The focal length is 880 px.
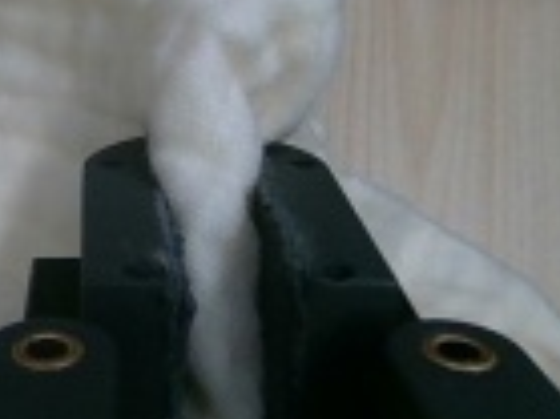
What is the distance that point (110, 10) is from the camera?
0.401 ft

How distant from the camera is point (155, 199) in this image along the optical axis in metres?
0.10

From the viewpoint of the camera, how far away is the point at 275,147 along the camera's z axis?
0.12 metres

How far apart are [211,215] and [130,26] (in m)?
0.04

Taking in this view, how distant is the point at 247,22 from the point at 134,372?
0.06m

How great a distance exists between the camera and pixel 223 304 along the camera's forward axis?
0.10 m

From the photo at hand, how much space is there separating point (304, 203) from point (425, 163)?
0.366ft

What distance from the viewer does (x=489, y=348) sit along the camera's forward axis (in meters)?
0.08

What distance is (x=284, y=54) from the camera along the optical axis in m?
0.12

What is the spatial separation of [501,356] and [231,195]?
38mm

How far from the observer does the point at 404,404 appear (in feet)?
0.23

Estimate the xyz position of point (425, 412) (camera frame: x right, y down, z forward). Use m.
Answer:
(0.010, 0.015, 0.068)

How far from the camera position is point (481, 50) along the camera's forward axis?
0.23 meters

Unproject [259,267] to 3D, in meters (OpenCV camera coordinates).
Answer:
(-0.003, 0.006, 0.096)

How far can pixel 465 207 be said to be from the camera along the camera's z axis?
20.0cm

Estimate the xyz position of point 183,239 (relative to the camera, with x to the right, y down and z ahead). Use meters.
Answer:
(-0.011, 0.003, 0.099)
